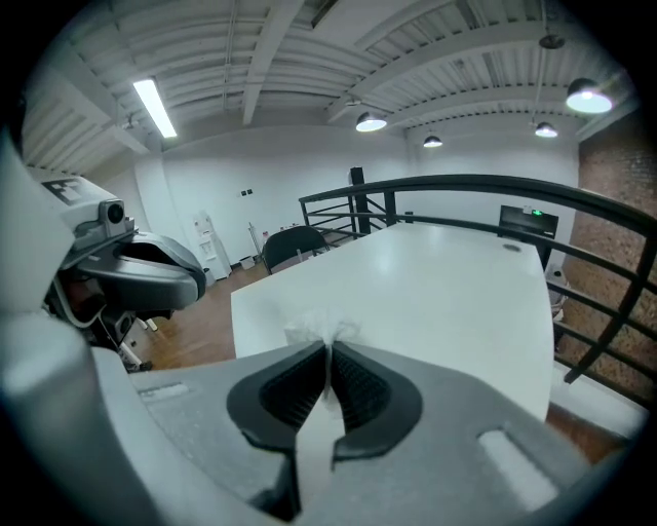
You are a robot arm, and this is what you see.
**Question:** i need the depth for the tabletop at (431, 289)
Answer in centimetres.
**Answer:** 28.1 cm

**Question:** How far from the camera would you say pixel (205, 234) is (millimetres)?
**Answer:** 2174 mm

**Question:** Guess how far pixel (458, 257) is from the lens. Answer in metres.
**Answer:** 0.356 m

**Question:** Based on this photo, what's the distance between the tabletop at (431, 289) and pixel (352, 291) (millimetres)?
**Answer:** 167 mm

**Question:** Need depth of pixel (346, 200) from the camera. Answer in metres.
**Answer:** 3.432 m

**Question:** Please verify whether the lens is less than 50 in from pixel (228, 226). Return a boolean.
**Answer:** false

